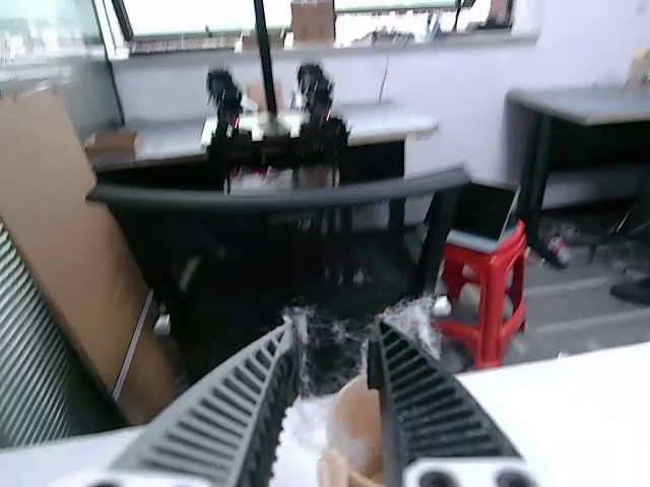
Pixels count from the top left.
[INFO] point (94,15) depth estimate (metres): 1.79
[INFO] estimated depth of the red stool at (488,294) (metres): 1.51
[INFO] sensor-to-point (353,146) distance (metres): 1.83
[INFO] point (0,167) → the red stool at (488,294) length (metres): 1.36
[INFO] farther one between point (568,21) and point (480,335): point (568,21)
